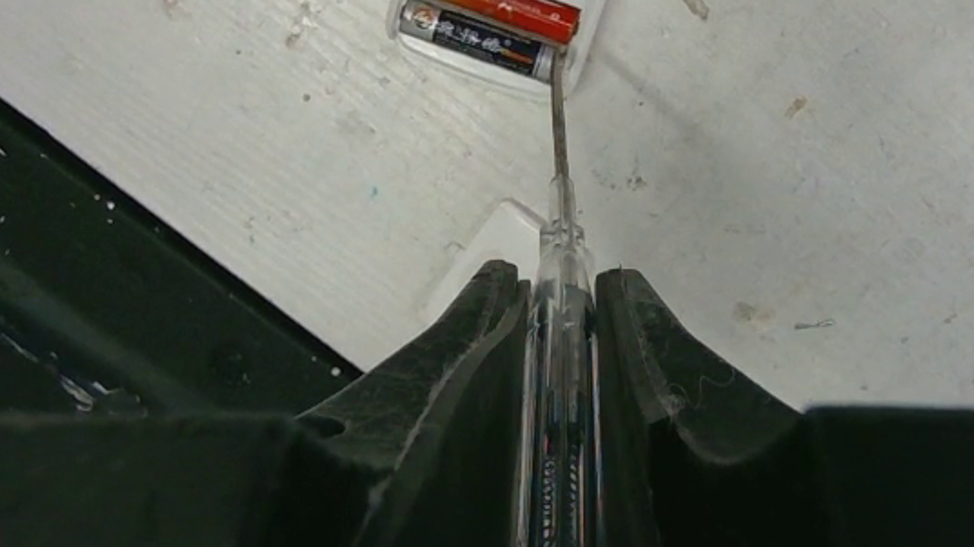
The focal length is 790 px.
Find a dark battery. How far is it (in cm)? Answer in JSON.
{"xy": [429, 22], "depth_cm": 21.1}
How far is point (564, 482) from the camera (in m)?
0.100
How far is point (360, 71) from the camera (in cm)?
23.2
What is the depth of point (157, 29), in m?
0.230
